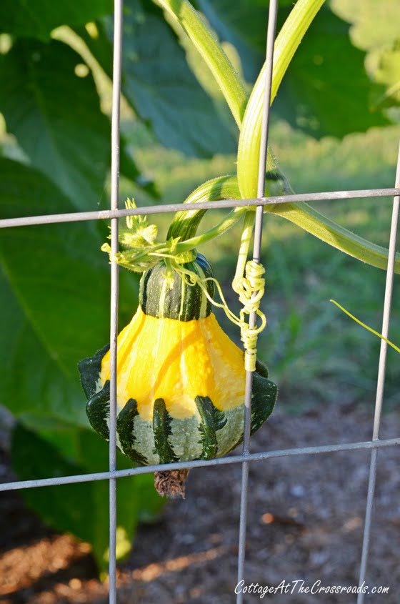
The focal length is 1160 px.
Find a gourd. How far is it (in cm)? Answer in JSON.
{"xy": [175, 375], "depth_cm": 46.3}
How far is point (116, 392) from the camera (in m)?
0.454
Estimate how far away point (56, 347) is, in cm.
67.1
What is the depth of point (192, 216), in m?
0.453
